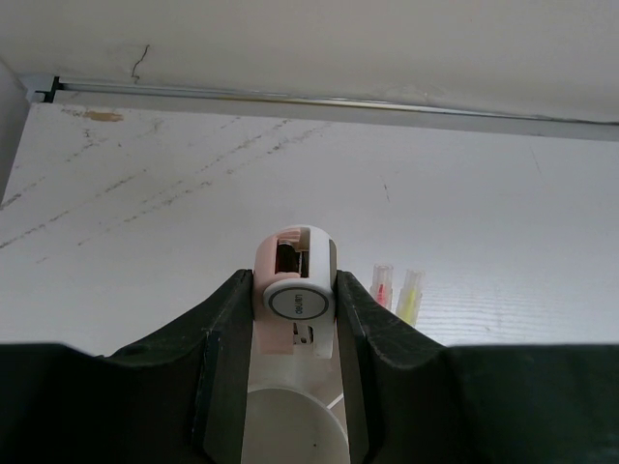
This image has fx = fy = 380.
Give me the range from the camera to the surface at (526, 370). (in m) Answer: Looks like 0.032 m.
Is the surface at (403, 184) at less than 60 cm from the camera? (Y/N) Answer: Y.
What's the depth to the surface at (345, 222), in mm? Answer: 301 mm from the camera.
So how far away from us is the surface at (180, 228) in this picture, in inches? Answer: That's 11.2 in.
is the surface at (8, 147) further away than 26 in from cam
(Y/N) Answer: N.
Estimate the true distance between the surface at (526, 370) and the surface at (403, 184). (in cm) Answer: Somewhere around 29.8 cm.
